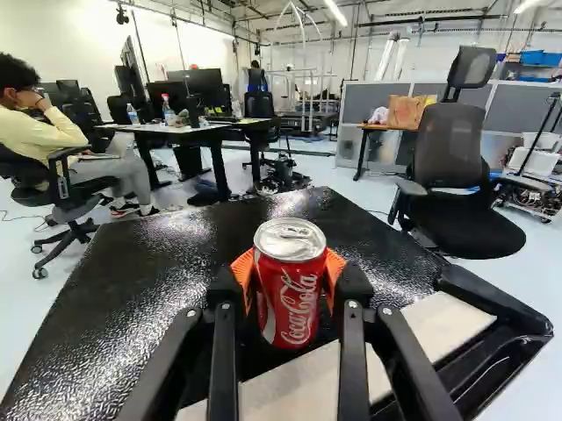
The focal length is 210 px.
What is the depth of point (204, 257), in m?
0.292
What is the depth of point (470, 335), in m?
0.196
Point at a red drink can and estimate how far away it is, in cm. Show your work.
Location: (290, 245)
Edges: (260, 283), (320, 283)
Size in pixels = 320 - 260 = 60 px
Real size: about 4.5 cm
Distance from the camera = focal length * real size / size in pixels = 210 * 4.5 / 60 = 15.8 cm
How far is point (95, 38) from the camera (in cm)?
460.0
